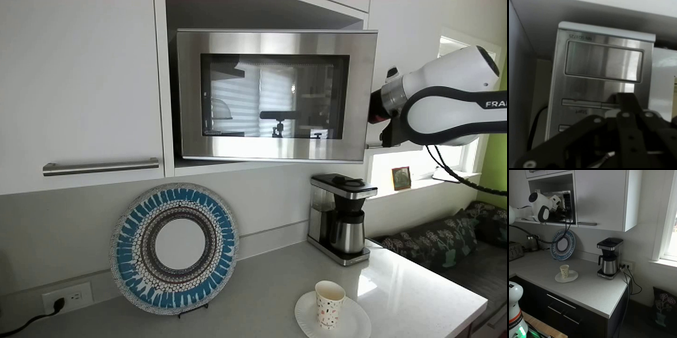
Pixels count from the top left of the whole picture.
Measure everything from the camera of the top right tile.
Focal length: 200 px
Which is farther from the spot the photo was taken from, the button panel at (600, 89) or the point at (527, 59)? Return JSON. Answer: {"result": "point at (527, 59)"}
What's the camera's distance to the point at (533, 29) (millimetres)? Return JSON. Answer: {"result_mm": 245}
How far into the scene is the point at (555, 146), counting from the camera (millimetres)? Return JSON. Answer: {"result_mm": 96}
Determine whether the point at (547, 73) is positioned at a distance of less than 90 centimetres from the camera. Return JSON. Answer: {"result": true}
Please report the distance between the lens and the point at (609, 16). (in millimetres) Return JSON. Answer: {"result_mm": 181}
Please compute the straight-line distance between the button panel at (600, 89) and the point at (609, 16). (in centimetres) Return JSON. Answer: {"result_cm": 6.7}
